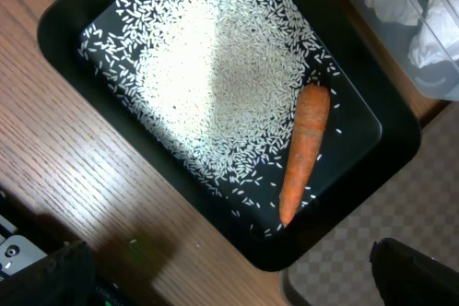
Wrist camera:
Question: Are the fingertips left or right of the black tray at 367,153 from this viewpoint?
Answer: left

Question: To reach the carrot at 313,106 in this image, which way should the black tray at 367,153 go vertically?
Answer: up

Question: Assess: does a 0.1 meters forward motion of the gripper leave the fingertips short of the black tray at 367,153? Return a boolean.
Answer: true

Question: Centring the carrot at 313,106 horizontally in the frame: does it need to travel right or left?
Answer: left

